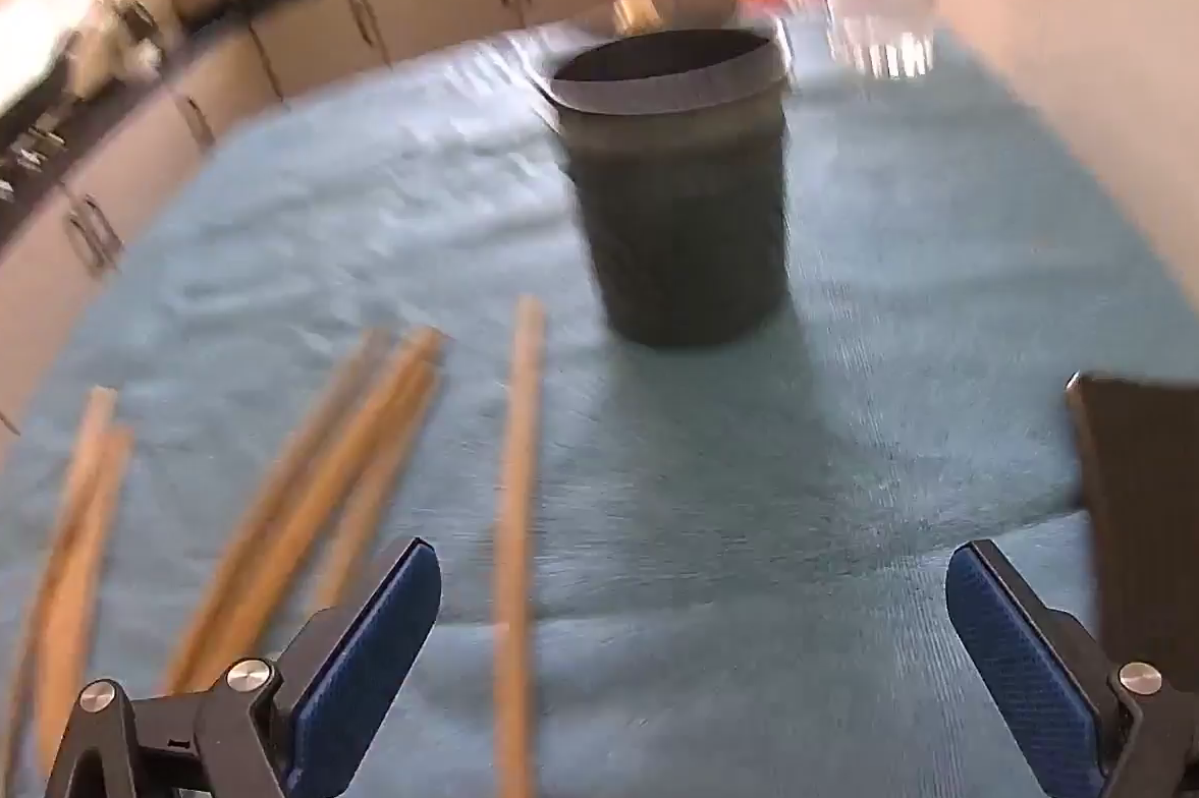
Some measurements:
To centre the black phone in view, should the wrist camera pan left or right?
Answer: right
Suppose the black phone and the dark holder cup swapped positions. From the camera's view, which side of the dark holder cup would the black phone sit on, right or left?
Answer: left
